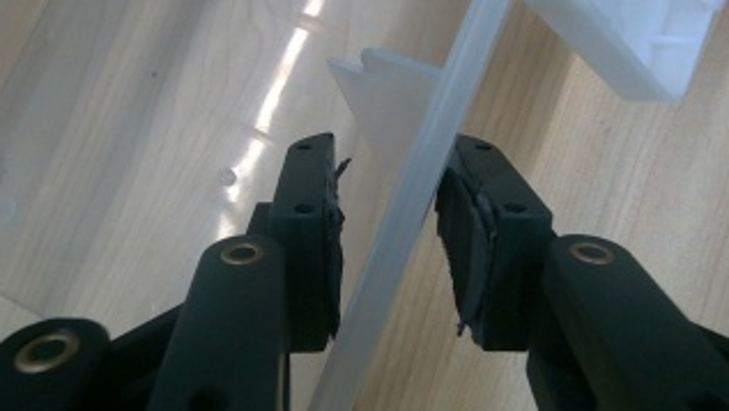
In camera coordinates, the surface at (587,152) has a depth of sixteen centimetres.
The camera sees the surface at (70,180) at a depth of eighteen centimetres.
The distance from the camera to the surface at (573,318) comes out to seven centimetres.
